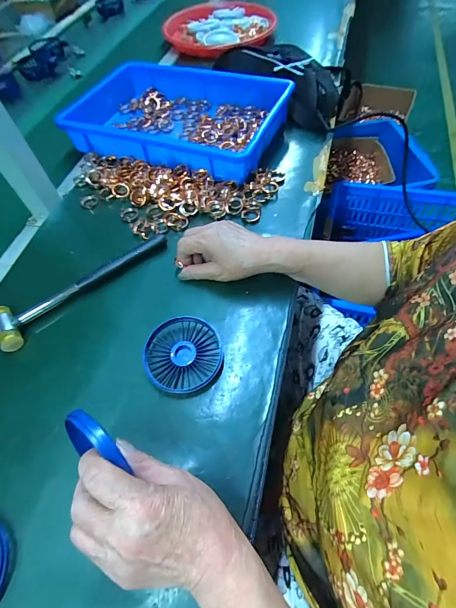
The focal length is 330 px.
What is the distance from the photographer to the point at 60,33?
2.733 feet

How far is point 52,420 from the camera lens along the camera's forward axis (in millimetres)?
344

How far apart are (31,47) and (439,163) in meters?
1.80

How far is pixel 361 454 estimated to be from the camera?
23.9cm

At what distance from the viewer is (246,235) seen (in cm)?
39.8

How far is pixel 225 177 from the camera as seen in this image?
520 millimetres

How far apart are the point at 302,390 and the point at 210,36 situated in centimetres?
91.5

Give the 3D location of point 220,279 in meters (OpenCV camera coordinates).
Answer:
(-0.009, -0.030, 0.403)

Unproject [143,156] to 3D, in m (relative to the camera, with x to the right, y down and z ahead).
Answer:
(-0.138, -0.241, 0.538)

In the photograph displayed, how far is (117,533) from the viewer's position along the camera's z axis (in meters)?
0.21

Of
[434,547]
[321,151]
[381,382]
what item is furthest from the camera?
[321,151]

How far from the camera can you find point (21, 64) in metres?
0.73

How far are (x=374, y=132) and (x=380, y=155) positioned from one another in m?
0.10

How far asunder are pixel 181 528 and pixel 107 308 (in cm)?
27.4

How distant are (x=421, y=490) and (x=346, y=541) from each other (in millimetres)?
70

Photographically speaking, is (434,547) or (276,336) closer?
(434,547)

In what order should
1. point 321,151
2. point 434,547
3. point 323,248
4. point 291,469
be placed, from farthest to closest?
point 321,151
point 323,248
point 291,469
point 434,547

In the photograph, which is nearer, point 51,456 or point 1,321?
point 51,456

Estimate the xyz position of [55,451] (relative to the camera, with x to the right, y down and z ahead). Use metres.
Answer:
(-0.174, 0.149, 0.333)

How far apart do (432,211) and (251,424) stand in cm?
101.7

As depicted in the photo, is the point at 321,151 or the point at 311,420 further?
the point at 321,151

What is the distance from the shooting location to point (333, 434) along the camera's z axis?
269 millimetres

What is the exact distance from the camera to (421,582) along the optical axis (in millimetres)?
174
